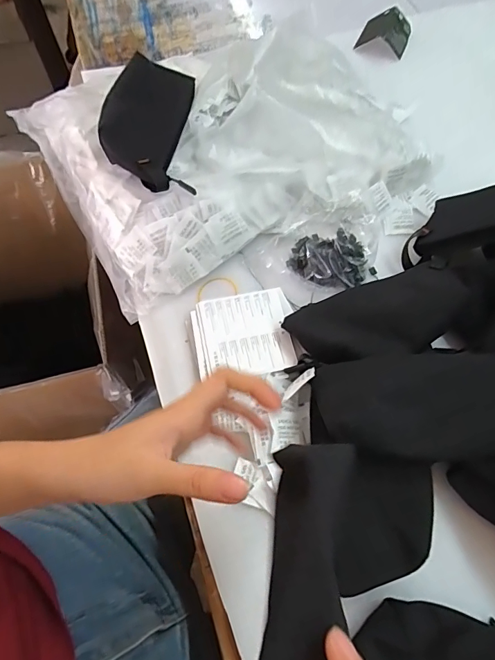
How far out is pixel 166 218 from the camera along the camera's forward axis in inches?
19.15

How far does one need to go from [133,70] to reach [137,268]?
0.853 feet

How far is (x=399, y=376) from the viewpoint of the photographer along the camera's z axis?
1.202 feet

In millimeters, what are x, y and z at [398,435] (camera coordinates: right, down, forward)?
(127, 89, 345)

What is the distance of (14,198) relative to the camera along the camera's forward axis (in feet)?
2.866

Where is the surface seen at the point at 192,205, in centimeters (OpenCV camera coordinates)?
(-6.1, -13.9, 48.7)

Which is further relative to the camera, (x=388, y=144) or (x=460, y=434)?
(x=388, y=144)

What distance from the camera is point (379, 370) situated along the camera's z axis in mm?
373

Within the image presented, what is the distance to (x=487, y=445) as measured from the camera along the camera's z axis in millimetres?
341

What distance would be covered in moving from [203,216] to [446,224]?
0.943 feet

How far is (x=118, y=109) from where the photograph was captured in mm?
499

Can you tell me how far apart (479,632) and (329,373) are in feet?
0.775

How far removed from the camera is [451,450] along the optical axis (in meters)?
0.342

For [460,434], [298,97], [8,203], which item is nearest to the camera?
[460,434]

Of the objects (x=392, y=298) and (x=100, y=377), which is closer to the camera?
(x=392, y=298)

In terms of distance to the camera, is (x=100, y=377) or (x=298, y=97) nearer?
(x=298, y=97)

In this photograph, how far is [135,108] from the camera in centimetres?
49.7

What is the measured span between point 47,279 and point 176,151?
2.162ft

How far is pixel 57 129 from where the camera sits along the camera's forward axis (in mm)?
577

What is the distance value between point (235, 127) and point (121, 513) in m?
0.460

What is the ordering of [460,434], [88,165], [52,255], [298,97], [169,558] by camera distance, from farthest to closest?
[52,255] → [298,97] → [88,165] → [169,558] → [460,434]

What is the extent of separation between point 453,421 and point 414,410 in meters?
0.034

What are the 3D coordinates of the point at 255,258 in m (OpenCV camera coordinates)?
(0.010, -0.086, 0.516)
